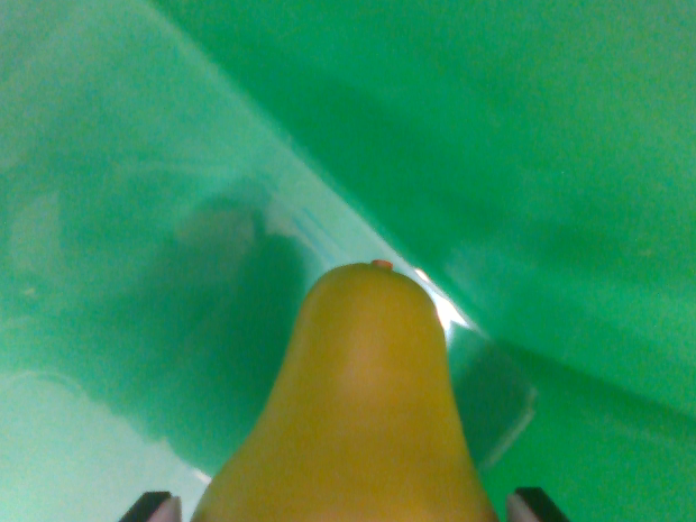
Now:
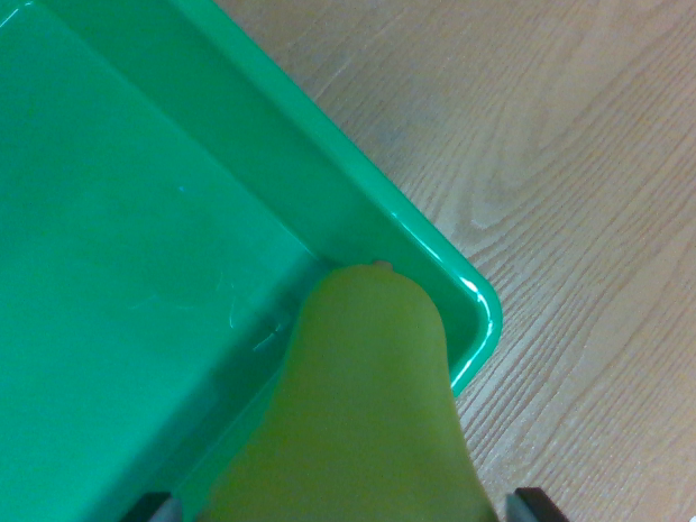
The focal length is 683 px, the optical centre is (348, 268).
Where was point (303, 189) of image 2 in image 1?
[565, 224]
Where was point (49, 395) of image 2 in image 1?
out of view
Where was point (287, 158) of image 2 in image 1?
[567, 148]
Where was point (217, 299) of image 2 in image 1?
hidden
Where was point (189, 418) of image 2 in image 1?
out of view
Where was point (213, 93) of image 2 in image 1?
out of view
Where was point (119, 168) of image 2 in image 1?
[117, 173]
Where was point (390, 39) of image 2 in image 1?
out of view
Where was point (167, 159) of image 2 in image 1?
[216, 155]
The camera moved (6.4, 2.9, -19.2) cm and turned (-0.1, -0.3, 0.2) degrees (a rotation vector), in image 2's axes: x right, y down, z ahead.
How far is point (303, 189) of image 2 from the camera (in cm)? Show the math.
In image 1: (565, 224)
Lens distortion: small
Without the rotation = (565, 224) rotated by (0.1, 0.3, -0.2) degrees = (569, 222)
Shift in x = 569 - 303 = 266 px
Pixels from centre = 569 - 348 = 221 px
Depth = (focal length × move right - pixels from centre × move ahead) / shift = (683 × 6.4 - 221 × (-19.2)) / 266 = (4371.2 - (-4243.2)) / 266 = 8614.4 / 266 = 32.4 cm
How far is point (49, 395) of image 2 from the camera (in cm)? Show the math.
In image 1: out of view, so can't triangulate
Depth by eye ≈ 36.7 cm
